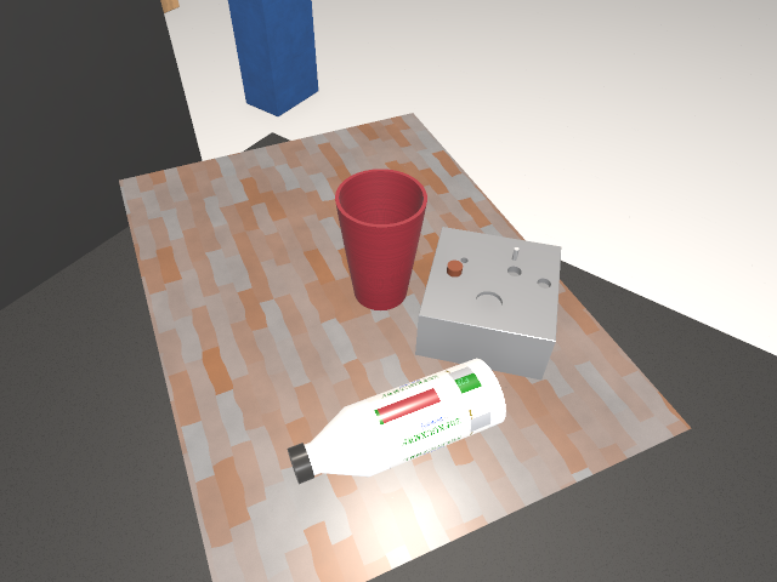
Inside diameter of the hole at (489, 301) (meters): 0.025m
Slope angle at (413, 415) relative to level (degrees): 21°
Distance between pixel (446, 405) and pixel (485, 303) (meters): 0.121m
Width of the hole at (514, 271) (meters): 0.014m
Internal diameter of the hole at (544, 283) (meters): 0.013m
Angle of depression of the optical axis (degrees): 48°
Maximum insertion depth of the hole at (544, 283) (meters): 0.006m
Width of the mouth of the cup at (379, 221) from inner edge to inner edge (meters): 0.079m
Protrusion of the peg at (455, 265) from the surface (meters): 0.009m
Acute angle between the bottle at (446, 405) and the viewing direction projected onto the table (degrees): 65°
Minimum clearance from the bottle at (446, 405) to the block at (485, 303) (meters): 0.021m
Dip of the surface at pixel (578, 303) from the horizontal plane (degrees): 1°
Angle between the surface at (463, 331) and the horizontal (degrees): 90°
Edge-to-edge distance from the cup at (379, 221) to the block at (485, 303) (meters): 0.018m
